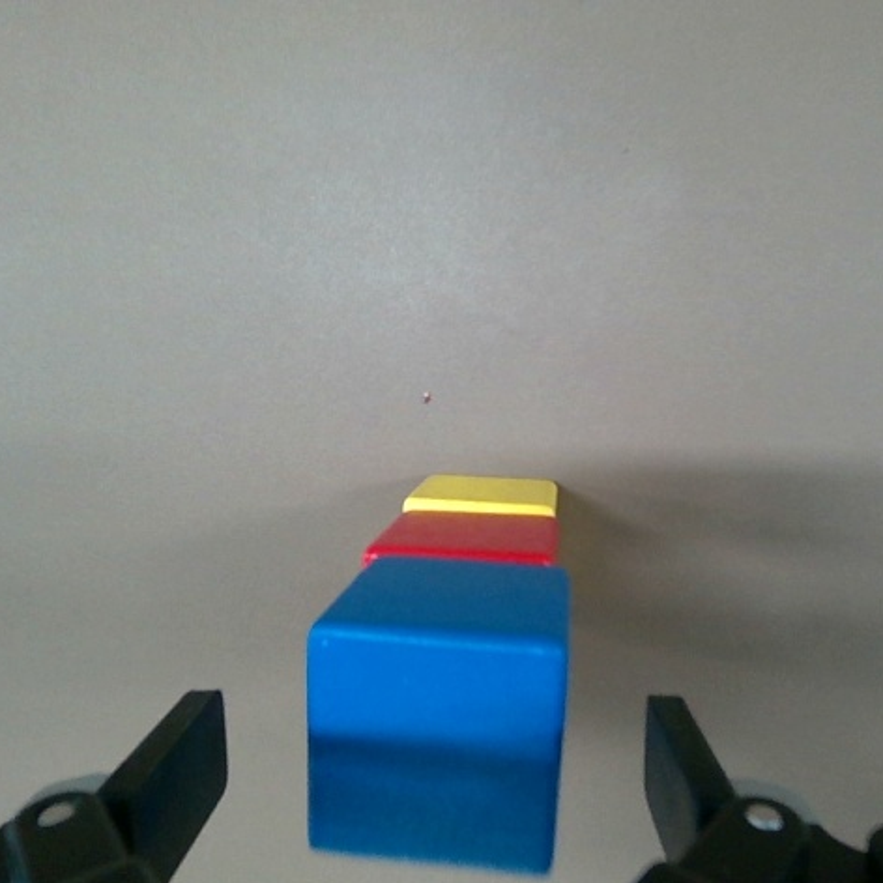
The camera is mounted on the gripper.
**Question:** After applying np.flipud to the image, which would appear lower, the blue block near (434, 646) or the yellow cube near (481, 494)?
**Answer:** the yellow cube

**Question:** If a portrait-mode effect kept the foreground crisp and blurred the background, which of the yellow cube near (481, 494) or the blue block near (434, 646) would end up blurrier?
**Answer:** the yellow cube

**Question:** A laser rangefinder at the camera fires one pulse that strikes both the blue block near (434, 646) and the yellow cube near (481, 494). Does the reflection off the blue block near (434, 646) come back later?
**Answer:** no

